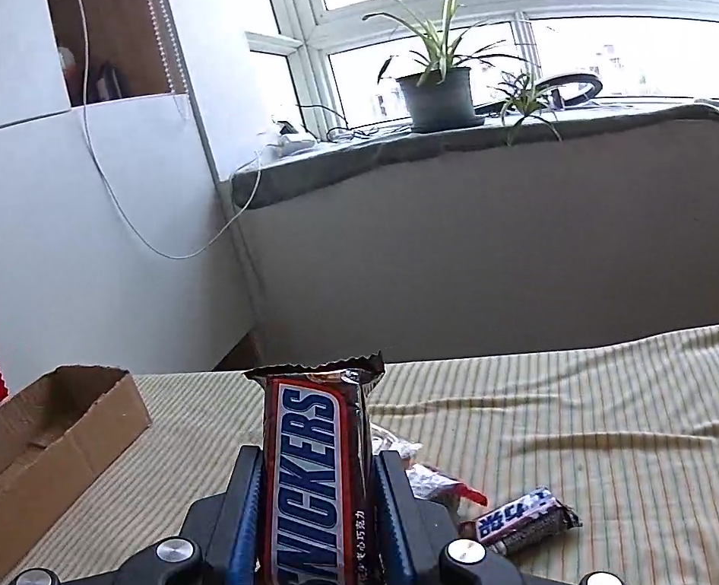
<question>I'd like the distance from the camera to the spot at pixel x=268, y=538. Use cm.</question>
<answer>8.8 cm.</answer>
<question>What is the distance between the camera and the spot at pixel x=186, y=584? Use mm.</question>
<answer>65 mm.</answer>
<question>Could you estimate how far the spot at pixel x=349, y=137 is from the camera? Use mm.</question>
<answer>1181 mm.</answer>
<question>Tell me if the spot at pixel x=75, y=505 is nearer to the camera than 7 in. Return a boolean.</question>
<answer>False</answer>
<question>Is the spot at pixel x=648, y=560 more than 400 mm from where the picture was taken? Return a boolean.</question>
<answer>False</answer>
